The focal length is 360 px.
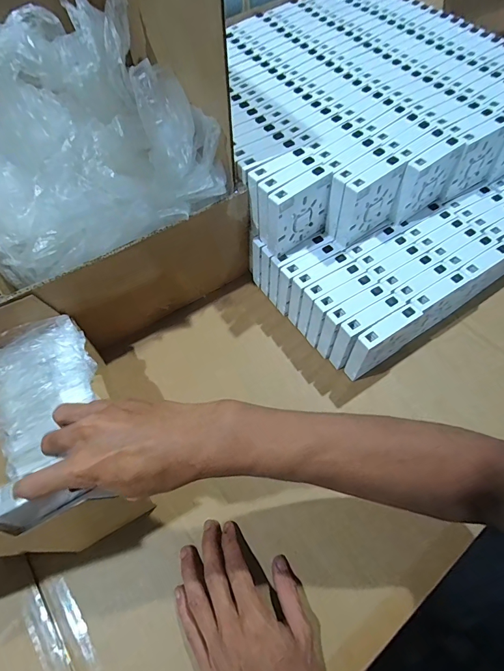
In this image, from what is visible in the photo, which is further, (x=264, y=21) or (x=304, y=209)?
(x=264, y=21)

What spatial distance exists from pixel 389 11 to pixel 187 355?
2.269 feet

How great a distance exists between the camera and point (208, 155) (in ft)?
1.352

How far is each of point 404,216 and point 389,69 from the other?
9.57 inches

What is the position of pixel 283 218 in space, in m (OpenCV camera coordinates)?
(0.037, -0.136, 0.422)

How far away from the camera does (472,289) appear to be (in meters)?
0.484

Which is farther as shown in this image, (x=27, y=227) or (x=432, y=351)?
(x=432, y=351)

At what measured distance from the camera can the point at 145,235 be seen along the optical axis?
407 millimetres

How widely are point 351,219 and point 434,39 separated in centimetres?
39.9

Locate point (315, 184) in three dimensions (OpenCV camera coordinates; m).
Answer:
(0.074, -0.176, 0.421)

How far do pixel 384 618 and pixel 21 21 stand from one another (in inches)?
29.37

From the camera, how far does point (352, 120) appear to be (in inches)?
18.82

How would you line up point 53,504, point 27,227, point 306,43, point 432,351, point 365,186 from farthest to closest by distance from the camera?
point 306,43 > point 432,351 > point 365,186 > point 27,227 > point 53,504

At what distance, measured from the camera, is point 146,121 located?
394mm

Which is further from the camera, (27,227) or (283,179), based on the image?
(283,179)

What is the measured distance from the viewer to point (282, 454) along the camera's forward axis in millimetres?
263

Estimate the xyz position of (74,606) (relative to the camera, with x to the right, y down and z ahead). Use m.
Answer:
(-0.173, 0.264, 0.354)

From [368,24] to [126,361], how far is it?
67.6cm

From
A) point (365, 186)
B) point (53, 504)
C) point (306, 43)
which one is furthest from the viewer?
point (306, 43)

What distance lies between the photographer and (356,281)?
0.452 m

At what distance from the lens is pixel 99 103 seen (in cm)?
45.2

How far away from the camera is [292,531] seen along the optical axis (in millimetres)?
382

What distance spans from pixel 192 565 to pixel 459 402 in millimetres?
373
